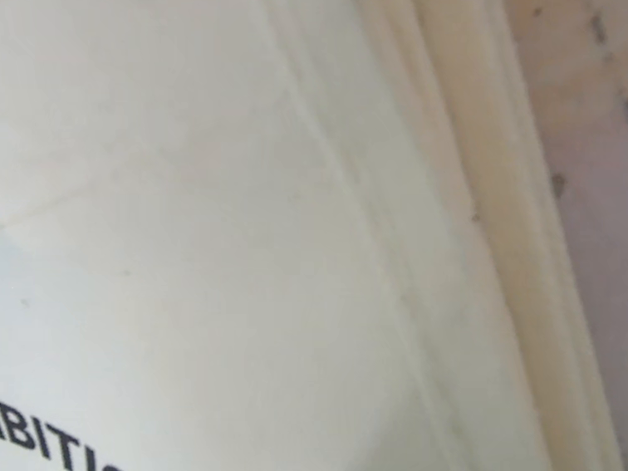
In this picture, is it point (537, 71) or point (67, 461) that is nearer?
point (537, 71)

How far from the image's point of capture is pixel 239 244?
7.9 centimetres

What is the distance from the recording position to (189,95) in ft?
0.235

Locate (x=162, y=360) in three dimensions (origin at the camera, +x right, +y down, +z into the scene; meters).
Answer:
(-0.026, 0.020, 0.096)

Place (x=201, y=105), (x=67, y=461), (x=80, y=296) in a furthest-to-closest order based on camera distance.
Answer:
1. (x=67, y=461)
2. (x=80, y=296)
3. (x=201, y=105)

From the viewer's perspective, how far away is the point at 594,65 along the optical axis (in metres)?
0.069

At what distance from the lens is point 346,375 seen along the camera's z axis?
0.273 feet

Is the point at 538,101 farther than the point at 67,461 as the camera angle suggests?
No

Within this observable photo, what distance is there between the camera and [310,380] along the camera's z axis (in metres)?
0.086

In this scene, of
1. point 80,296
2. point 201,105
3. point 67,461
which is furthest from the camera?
point 67,461

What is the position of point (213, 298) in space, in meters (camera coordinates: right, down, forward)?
(-0.015, 0.009, 0.086)

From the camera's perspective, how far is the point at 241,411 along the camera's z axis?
94 millimetres

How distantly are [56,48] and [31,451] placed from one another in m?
0.089

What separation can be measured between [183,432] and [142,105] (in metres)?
0.055

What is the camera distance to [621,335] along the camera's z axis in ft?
0.243

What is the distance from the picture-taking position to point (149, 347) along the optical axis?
0.095 metres

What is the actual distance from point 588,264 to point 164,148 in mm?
59

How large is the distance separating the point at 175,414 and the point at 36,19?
0.062 metres

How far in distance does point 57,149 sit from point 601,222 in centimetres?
7.7

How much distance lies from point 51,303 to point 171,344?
0.025 metres

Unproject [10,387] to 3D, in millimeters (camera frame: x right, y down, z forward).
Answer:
(-64, 30, 120)

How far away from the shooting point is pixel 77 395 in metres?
0.110
